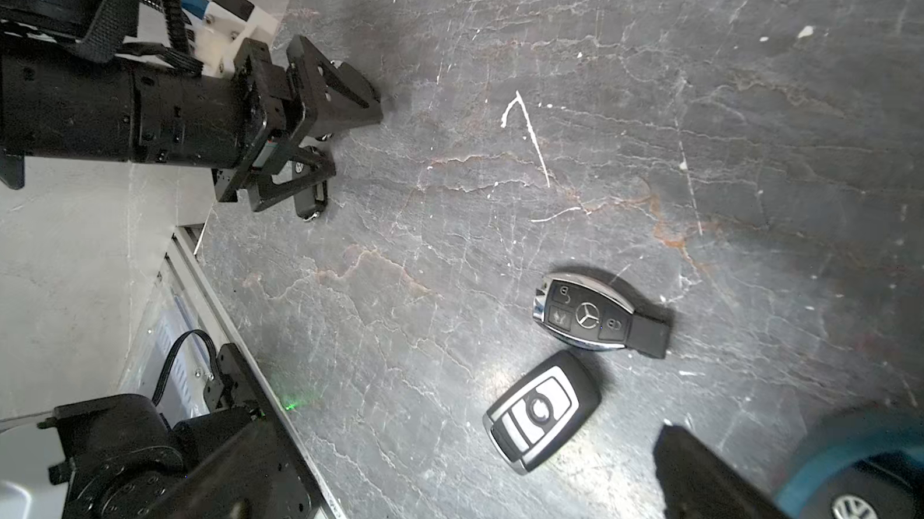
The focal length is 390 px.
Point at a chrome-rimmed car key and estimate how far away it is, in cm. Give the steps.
Location: (582, 310)
Endpoints: (535, 297), (668, 337)
Apparent span = √((668 - 535)² + (337 - 297)²) = 139 px
Real span ≈ 7.2 cm
Depth = focal length · real span / apparent span = 390 · 7.2 / 139 = 20.2 cm
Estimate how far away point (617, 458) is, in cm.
21.3
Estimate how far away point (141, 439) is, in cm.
28.4
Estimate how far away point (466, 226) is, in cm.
28.4
